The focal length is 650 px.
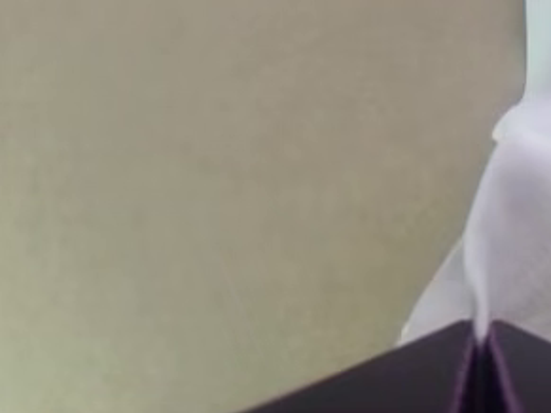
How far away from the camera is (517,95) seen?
0.642 ft

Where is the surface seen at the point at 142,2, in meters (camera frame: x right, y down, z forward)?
(-0.051, -0.071, 0.226)

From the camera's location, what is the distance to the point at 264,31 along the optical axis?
0.707ft

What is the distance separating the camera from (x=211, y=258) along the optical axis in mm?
212

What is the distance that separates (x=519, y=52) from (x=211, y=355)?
0.462ft

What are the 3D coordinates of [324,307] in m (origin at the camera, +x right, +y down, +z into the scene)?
(0.015, 0.031, 0.203)

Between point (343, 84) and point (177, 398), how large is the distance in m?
0.117

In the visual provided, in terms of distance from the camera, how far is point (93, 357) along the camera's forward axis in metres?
0.218

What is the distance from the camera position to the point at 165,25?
0.732 ft

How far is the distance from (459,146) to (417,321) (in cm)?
5.6

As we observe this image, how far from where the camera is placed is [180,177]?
21.7 cm

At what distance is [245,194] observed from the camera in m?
0.211

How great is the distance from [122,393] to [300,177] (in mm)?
96

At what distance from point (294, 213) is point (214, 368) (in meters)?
0.057

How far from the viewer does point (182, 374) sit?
0.691 ft

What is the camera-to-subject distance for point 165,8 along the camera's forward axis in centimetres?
22.4

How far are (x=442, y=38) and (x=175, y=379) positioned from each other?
142 mm

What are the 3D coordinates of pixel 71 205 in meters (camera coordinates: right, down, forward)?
(-0.073, 0.000, 0.224)
